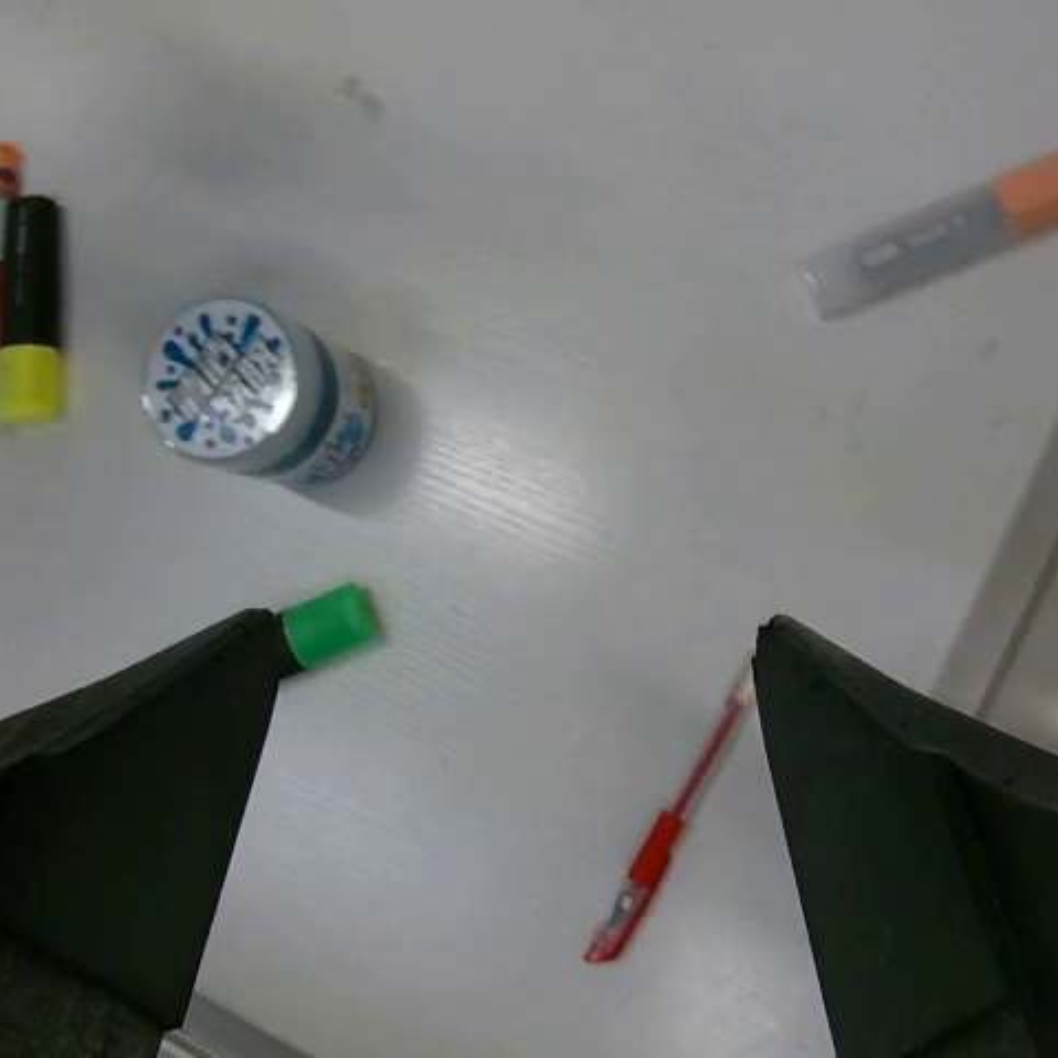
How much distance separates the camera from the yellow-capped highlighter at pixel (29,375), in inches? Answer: around 15 in
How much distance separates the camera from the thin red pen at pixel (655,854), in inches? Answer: around 13 in
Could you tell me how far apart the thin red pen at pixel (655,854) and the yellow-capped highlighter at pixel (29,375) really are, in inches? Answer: around 13 in
